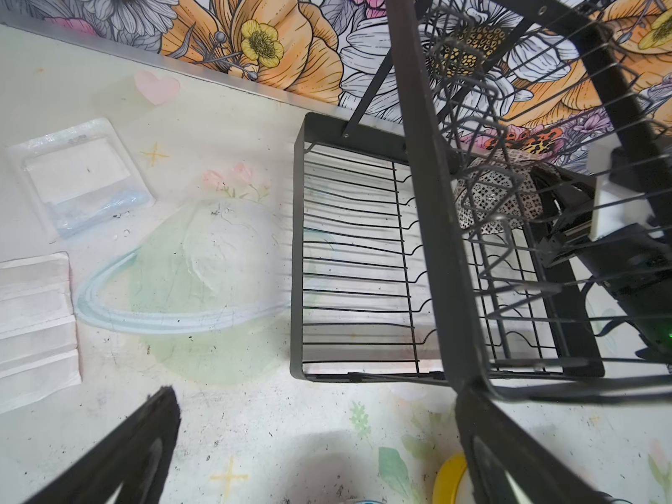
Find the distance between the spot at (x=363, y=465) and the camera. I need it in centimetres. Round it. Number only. 31
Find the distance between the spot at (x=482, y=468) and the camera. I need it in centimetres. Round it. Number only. 9
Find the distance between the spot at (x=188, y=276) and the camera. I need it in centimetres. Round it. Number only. 29
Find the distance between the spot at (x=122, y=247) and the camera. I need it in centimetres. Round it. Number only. 27
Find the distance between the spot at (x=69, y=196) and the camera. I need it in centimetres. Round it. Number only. 26
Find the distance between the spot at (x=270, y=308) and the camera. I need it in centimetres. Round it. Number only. 32
